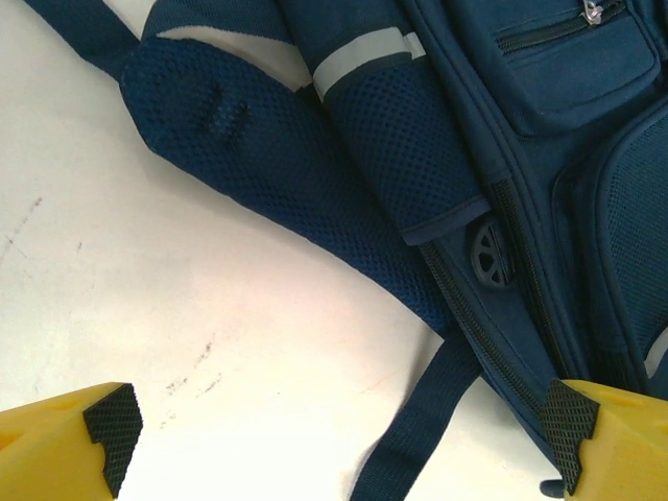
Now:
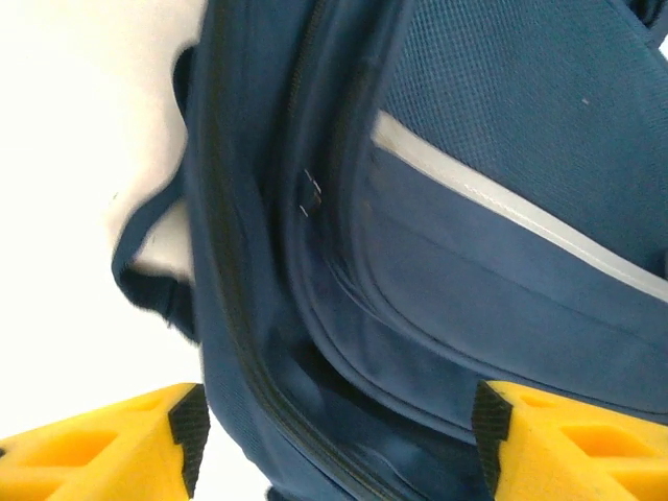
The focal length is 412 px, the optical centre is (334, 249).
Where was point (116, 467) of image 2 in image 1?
on the gripper
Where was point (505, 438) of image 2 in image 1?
on the gripper
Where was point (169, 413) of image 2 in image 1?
on the gripper
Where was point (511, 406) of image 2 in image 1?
on the gripper
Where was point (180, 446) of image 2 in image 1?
on the gripper
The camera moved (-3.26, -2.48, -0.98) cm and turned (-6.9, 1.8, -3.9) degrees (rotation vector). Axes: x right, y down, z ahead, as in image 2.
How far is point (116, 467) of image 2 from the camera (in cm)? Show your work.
Match in image 1: it moves with the camera, so can't triangulate
Depth by eye: about 5.9 cm
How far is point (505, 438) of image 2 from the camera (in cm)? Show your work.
Match in image 1: it moves with the camera, so can't triangulate
Depth by eye: about 7.8 cm
